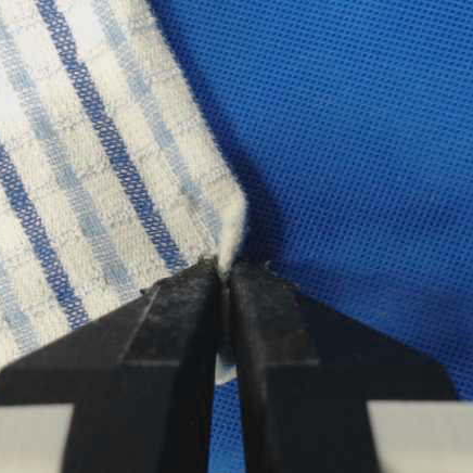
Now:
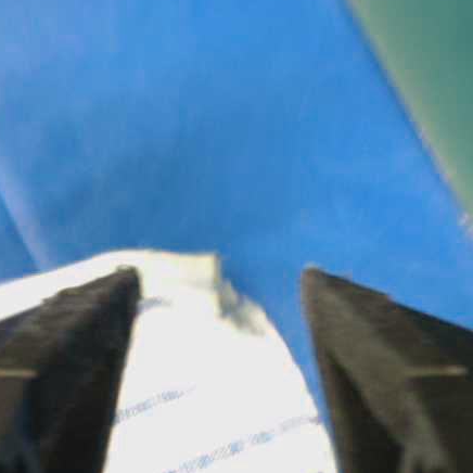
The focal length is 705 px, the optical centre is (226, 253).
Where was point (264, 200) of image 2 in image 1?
out of view
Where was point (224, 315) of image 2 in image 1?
out of view
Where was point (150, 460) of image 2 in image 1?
out of view
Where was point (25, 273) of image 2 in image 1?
out of view
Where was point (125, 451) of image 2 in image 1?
out of view
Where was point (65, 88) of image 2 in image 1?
out of view
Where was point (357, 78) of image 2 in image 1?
out of view
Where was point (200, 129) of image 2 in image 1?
out of view
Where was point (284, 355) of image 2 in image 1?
out of view
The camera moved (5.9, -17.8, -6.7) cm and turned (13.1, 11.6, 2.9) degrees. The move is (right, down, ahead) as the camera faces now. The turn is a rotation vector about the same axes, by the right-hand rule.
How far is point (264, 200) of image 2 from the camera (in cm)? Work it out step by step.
In image 1: out of view, so can't triangulate
Depth by eye ≈ 29.4 cm
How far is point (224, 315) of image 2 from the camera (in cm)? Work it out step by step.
In image 1: out of view, so can't triangulate
Depth by eye ≈ 27.9 cm
